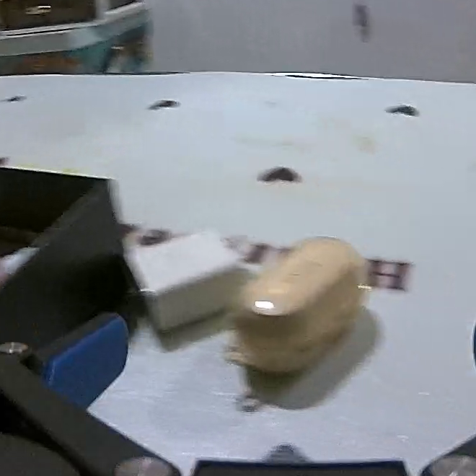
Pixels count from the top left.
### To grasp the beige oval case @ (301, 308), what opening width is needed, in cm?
4.6 centimetres

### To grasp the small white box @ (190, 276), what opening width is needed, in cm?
5.1 centimetres

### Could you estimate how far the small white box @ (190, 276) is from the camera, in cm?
25.8 centimetres

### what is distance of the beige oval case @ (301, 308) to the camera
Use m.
0.220 metres

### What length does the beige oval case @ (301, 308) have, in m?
0.074 metres

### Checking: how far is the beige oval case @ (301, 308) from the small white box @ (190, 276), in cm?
6.8 centimetres

